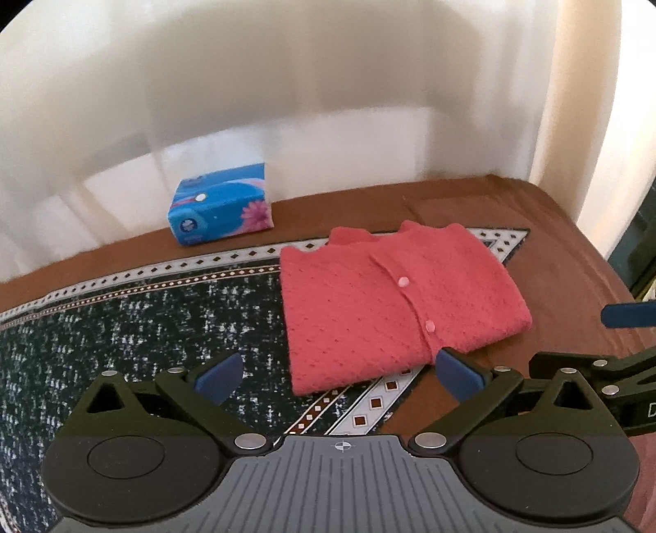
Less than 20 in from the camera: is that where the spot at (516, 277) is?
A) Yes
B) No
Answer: A)
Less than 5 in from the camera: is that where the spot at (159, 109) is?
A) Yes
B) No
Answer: B)
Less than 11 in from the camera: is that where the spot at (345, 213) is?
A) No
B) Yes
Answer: A)
